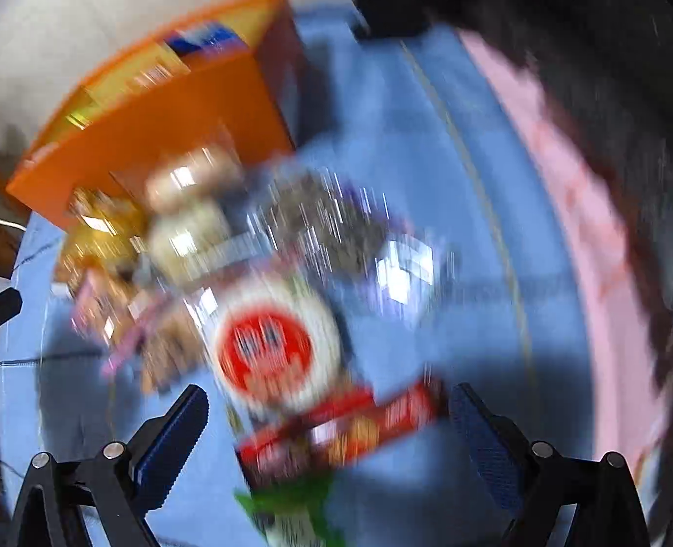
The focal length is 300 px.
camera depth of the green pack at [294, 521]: 13.0 centimeters
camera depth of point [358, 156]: 22.9 centimeters
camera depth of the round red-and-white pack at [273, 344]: 15.3 centimeters
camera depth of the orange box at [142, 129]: 17.4 centimeters
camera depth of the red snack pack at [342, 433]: 15.0 centimeters
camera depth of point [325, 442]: 14.9 centimeters
